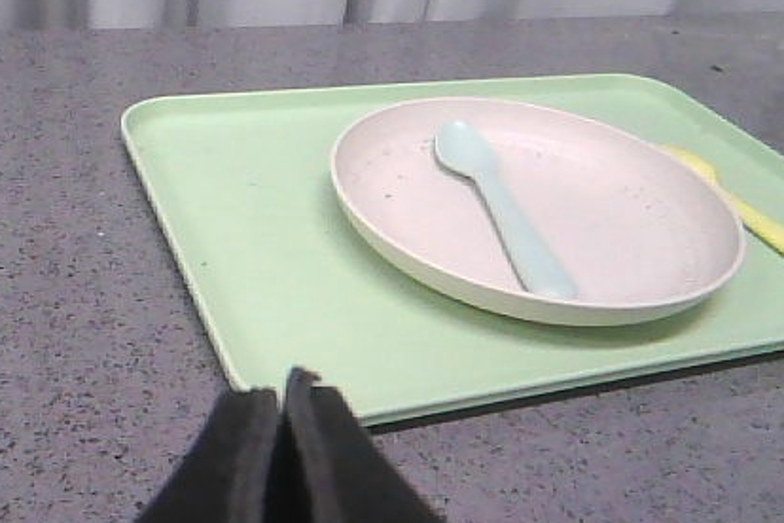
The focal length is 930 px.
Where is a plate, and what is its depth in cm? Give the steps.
Pixel: (648, 239)
Endpoints: (332, 155), (735, 270)
Span in the image = sqrt((735 - 332)^2 + (270 - 155)^2) = 419 px
Actual span ≈ 19.2 cm
Distance = focal length * actual span / span in the image = 930 * 19.2 / 419 = 42.6 cm
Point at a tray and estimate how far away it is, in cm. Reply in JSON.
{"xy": [290, 290], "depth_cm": 41.2}
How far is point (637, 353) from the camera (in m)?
0.40
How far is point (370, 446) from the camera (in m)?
0.10
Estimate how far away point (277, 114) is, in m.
0.56
